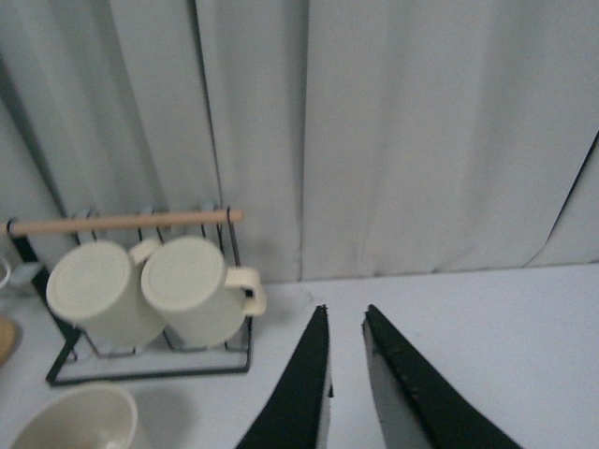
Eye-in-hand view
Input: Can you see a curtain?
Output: Yes.
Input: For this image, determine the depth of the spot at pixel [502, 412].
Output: 0.375 m.
